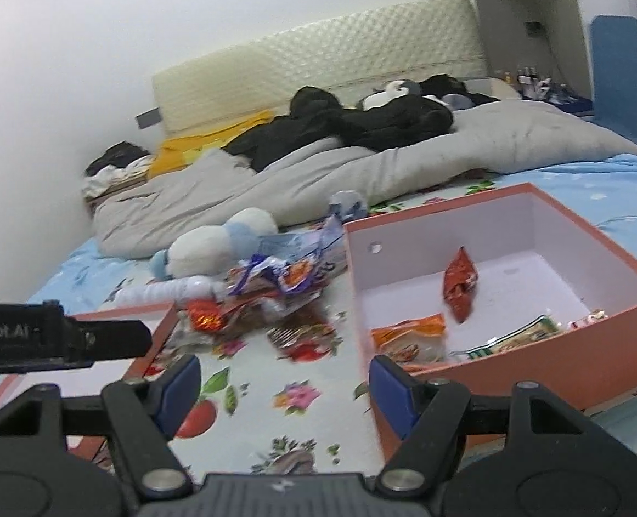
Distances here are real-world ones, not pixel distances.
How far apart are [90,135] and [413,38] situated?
1932 millimetres

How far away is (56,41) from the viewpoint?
1782 millimetres

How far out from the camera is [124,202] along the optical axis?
1.336m

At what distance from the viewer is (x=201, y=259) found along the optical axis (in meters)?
0.722

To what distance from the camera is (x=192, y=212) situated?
3.276ft

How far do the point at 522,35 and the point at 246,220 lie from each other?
2.038 meters

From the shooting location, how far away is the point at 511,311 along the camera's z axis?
0.504 m

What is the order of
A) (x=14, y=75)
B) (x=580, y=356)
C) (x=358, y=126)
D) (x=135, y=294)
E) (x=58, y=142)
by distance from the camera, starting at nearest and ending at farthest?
(x=580, y=356) → (x=135, y=294) → (x=358, y=126) → (x=14, y=75) → (x=58, y=142)

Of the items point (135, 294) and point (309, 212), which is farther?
point (309, 212)

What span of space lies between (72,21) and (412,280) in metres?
2.610

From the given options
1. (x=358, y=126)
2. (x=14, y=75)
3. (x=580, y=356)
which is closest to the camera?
(x=580, y=356)

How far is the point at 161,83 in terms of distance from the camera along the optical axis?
207.1 centimetres

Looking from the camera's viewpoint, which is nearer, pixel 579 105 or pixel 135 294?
pixel 135 294

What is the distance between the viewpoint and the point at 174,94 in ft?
6.832

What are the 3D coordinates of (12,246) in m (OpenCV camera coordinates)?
(-1.324, -0.060, 1.412)

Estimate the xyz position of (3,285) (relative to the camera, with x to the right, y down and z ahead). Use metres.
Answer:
(-1.306, 0.110, 1.325)

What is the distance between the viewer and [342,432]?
410 mm

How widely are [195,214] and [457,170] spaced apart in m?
0.650

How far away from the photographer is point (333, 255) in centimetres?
69.4

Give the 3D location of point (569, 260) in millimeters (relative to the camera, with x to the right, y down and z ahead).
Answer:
(348, 1, 486)

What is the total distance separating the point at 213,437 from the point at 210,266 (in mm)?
357

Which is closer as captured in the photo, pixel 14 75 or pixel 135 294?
pixel 135 294

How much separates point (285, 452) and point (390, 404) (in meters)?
0.339
